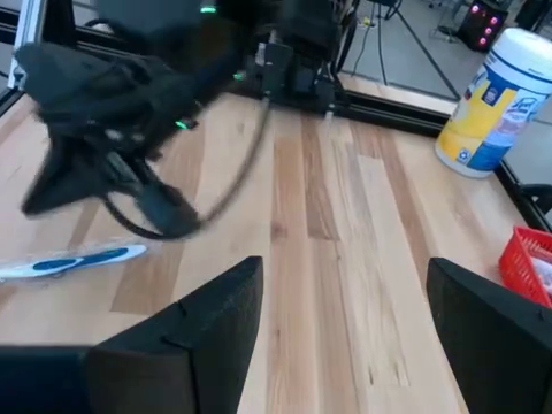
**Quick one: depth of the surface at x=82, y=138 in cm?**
26.8

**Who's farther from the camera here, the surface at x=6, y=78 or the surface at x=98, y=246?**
surface at x=6, y=78

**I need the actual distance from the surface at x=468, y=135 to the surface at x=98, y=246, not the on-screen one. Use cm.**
53.6

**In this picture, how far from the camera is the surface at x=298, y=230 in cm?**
43.5

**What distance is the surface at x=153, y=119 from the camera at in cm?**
25.6

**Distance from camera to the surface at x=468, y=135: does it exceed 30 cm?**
Yep.

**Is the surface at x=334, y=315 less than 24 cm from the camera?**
Nope.

